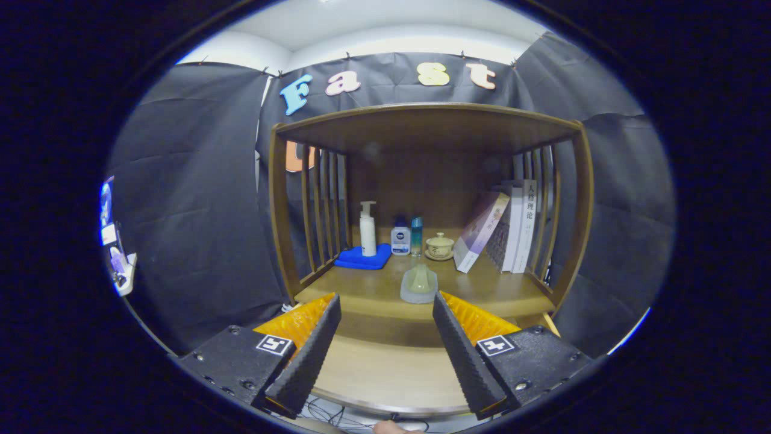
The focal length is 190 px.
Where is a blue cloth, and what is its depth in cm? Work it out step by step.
Position in the image: (352, 260)
Endpoints: (336, 261), (390, 255)
Apparent size = √((390 − 336)² + (261 − 255)²) = 54 px
Physical size ≈ 15.8 cm
Depth = focal length × physical size ÷ apparent size = 190 × 15.8 ÷ 54 = 55.6 cm
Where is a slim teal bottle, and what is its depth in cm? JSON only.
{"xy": [416, 237], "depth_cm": 57.9}
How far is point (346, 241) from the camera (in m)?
0.630
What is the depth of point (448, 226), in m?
0.587
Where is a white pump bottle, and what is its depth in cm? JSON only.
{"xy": [365, 220], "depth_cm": 56.1}
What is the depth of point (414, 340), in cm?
24.3
